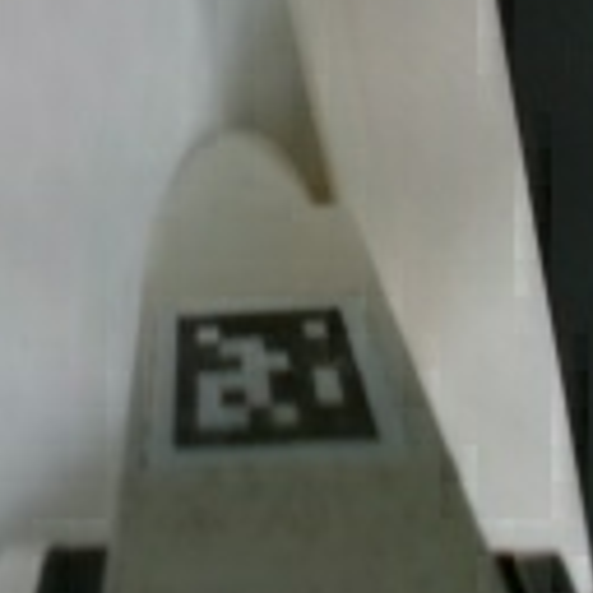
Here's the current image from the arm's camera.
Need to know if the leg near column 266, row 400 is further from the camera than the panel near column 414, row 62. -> No
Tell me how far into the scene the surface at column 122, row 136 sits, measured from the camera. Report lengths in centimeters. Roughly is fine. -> Approx. 13 centimeters
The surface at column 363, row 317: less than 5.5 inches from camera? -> Yes
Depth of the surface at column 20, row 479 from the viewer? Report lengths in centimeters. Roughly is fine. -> Approx. 14 centimeters
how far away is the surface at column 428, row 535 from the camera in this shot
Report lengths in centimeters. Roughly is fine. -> Approx. 6 centimeters
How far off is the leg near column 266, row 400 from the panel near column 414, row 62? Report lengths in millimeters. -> Approx. 50 millimeters
